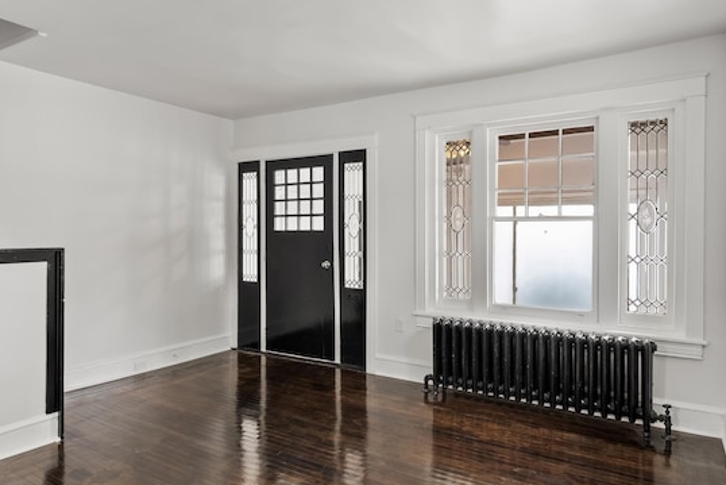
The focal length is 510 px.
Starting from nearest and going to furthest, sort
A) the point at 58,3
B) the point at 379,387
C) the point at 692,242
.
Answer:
the point at 58,3 < the point at 692,242 < the point at 379,387

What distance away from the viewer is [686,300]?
11.8ft

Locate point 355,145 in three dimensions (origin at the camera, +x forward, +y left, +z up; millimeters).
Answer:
(5158, 77, 994)

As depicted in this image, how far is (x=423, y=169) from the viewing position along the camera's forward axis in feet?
15.6

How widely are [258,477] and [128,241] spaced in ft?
9.93

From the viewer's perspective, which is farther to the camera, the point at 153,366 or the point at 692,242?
the point at 153,366

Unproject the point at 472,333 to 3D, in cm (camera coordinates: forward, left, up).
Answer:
(418, -90, -74)

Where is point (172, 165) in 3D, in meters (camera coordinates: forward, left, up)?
(5.40, 2.05, 0.83)

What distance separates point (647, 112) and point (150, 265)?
4681mm

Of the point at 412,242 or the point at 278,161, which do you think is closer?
the point at 412,242

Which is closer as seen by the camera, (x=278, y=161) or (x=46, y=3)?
(x=46, y=3)

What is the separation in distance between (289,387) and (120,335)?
1.76 meters

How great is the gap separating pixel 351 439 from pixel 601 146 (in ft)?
9.42

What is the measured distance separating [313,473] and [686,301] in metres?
2.80

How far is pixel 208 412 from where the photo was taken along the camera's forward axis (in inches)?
154

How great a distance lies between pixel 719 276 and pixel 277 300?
4140 mm

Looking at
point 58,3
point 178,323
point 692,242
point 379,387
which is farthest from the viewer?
point 178,323

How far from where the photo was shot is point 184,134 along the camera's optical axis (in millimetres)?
5526

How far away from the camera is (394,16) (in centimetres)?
313

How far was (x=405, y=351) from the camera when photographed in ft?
16.0

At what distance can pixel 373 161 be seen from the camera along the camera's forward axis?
5.05 meters

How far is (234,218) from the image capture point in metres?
6.09

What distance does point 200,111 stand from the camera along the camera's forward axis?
5.65 meters
